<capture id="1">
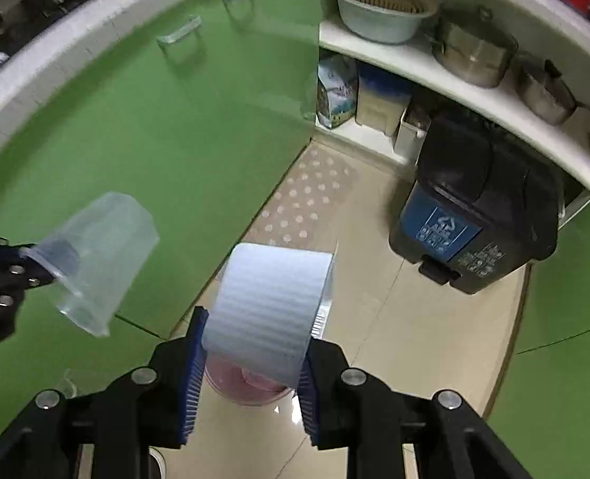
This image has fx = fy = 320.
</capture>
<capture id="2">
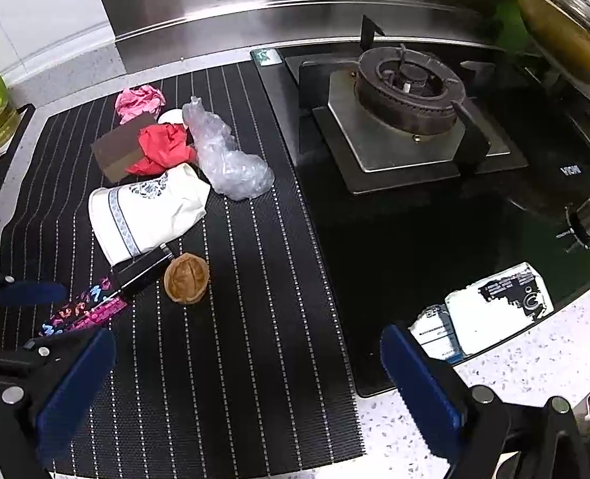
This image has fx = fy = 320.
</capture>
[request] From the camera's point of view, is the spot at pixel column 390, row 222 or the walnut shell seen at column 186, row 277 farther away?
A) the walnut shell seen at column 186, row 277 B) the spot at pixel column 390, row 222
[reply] B
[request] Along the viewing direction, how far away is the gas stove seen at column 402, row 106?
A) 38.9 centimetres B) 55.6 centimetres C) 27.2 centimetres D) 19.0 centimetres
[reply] C
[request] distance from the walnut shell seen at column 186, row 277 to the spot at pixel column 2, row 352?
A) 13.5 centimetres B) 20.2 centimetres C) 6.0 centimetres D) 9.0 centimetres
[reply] A
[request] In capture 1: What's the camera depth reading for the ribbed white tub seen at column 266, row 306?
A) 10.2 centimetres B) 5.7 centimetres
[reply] A
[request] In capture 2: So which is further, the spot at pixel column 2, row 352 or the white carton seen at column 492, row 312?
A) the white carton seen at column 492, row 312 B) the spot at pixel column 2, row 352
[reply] A
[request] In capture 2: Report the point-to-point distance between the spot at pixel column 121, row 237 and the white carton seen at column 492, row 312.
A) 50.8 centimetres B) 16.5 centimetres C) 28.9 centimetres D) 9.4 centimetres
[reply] C
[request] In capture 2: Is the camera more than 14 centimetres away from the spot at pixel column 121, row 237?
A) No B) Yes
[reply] B
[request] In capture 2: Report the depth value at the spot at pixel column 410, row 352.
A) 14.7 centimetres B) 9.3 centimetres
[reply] B
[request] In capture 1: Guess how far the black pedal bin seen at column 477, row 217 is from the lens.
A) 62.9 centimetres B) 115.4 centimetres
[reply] A
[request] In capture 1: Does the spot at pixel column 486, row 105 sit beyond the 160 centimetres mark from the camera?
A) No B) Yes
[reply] A
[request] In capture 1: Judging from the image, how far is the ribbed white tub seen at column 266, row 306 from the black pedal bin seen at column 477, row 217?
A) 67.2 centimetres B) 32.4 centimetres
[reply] A
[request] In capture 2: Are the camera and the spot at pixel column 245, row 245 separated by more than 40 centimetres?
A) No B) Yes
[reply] A
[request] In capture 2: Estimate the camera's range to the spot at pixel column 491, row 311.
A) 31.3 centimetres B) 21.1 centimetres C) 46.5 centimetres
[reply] B
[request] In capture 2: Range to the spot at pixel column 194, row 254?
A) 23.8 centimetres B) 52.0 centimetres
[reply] A
